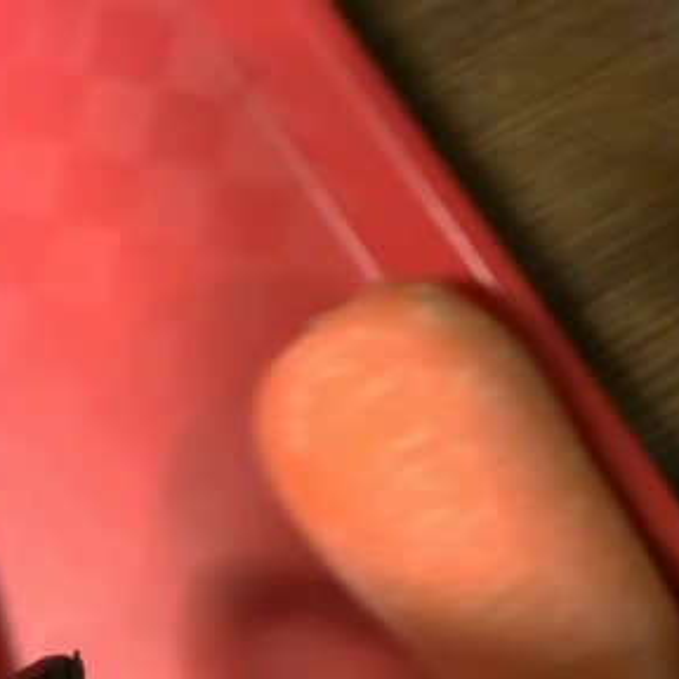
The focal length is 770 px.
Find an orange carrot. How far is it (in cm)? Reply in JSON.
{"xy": [439, 484], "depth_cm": 9.1}
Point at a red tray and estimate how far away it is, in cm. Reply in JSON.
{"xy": [31, 201], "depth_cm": 12.4}
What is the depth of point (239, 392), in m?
0.123
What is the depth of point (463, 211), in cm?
10.9
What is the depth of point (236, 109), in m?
0.125
